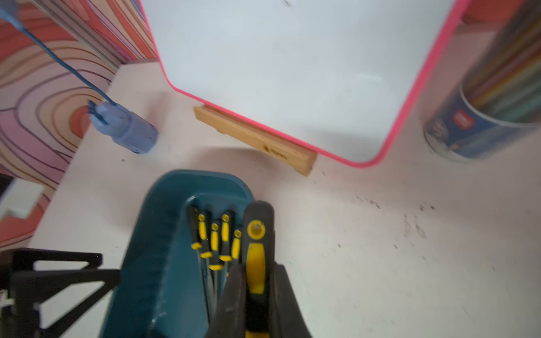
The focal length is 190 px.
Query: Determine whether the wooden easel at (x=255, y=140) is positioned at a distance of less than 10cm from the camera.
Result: No.
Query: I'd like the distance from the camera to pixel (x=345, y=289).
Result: 20.7cm.
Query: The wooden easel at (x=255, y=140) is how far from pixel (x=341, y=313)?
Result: 20.5cm.
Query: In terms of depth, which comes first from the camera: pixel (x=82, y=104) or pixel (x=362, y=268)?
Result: Pixel (x=362, y=268).
